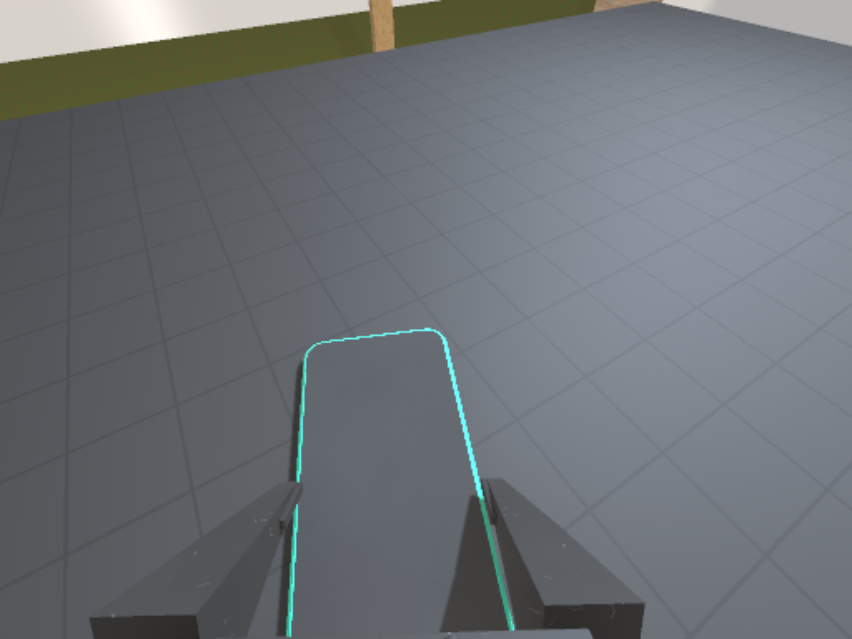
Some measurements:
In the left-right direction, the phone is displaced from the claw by 0.2 cm to the left.
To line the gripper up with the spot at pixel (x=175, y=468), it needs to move 10.0 cm to the left.
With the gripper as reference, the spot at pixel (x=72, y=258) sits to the left.
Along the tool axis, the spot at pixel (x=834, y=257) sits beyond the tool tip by 12.2 cm.
